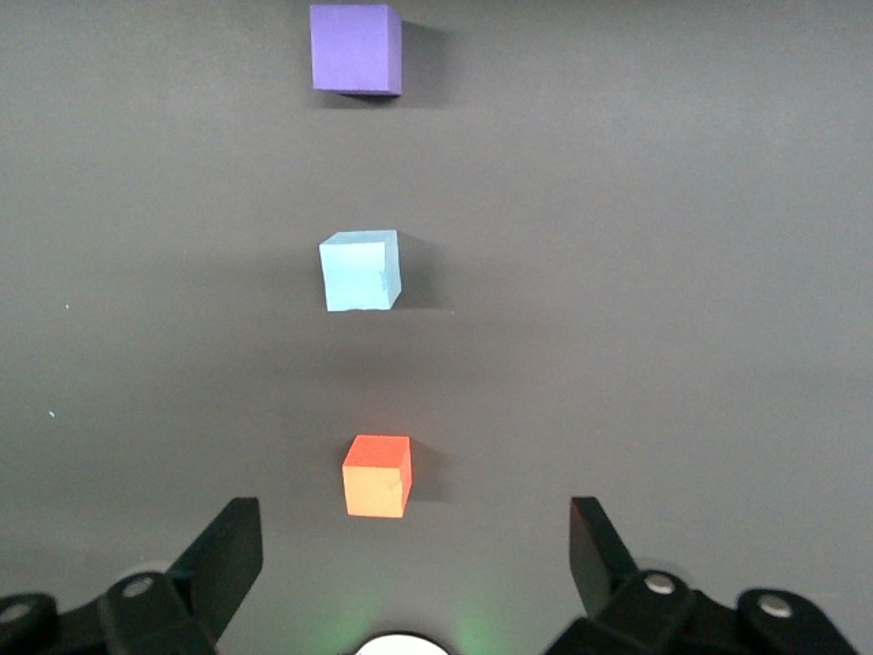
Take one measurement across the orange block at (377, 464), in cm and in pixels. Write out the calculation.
Real size ≈ 8.3 cm
Edge pixels: (377, 435), (377, 516)
Size in pixels = 516 − 435 = 81 px
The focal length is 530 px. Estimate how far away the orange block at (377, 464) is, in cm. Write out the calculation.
Depth = focal length × real size ÷ size in pixels = 530 × 8.3 ÷ 81 = 54.3 cm
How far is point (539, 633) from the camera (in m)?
0.651
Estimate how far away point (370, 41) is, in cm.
39.0
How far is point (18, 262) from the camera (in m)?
0.559
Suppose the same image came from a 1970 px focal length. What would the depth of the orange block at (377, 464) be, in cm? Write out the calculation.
Depth = focal length × real size ÷ size in pixels = 1970 × 8.3 ÷ 81 = 201.9 cm
